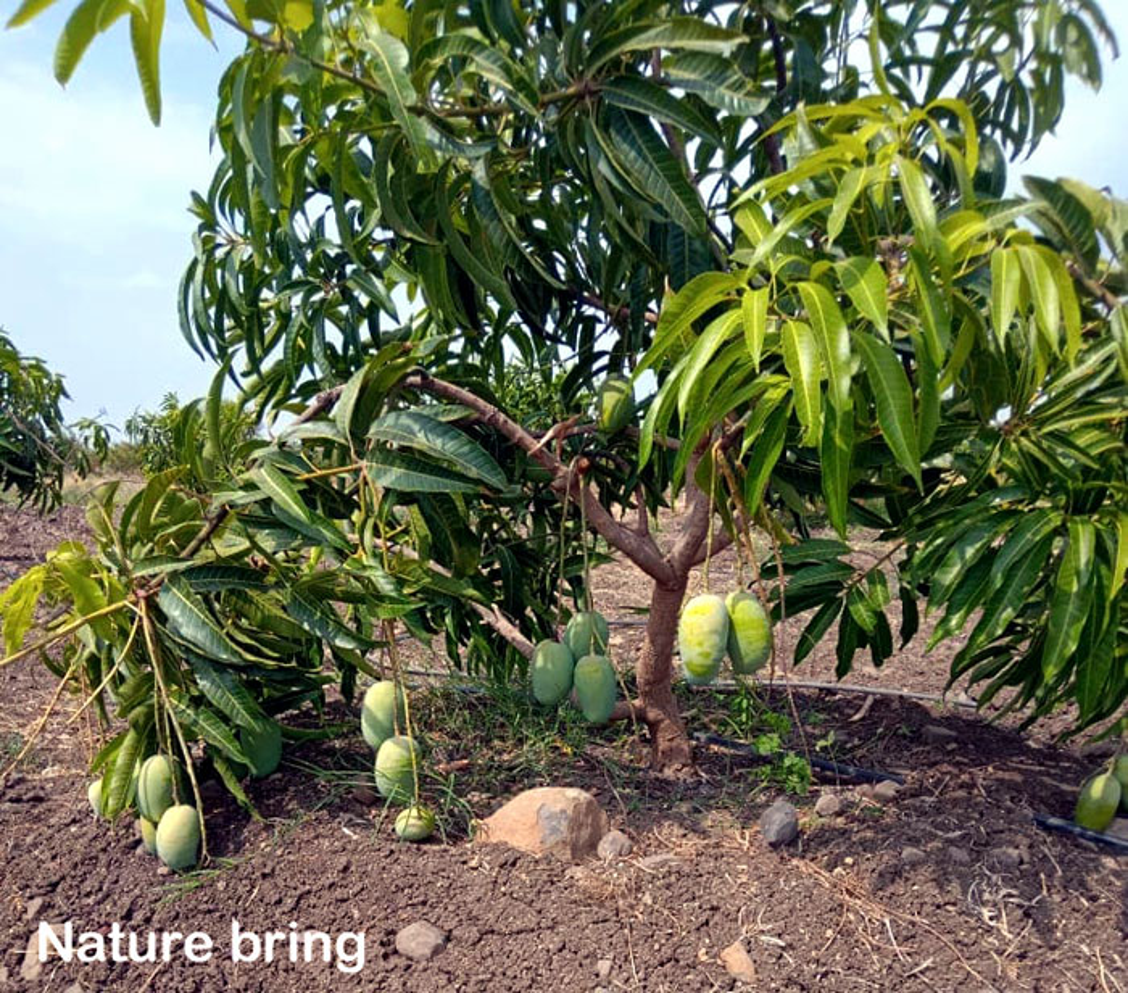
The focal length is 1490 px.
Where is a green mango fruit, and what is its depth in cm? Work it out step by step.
Location: (703, 637)
Endpoints: (698, 684), (706, 594)
Size in pixels = √((706 − 698)² + (684 − 594)²) = 90 px
Physical size ≈ 10.7 cm
Distance = focal length × physical size / size in pixels = 1490 × 10.7 / 90 = 177.1 cm
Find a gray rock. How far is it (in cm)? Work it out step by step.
Location: (548, 822)
Endpoints: (479, 826), (606, 821)
Size in pixels = √((606 − 479)² + (826 − 821)²) = 127 px
Physical size ≈ 16.8 cm
Distance = focal length × physical size / size in pixels = 1490 × 16.8 / 127 = 197.1 cm
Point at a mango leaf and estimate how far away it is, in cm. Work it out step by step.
Location: (1069, 597)
Endpoints: (1051, 681), (1085, 519)
Size in pixels = √((1085 − 1051)² + (681 − 519)²) = 166 px
Physical size ≈ 18.6 cm
Distance = focal length × physical size / size in pixels = 1490 × 18.6 / 166 = 167.0 cm
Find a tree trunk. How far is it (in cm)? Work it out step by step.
Location: (661, 681)
Endpoints: (658, 582), (666, 771)
Size in pixels = √((666 − 658)² + (771 − 582)²) = 189 px
Physical size ≈ 28.5 cm
Distance = focal length × physical size / size in pixels = 1490 × 28.5 / 189 = 224.7 cm
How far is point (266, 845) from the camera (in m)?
1.94
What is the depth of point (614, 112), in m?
1.66
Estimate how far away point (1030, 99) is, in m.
2.02
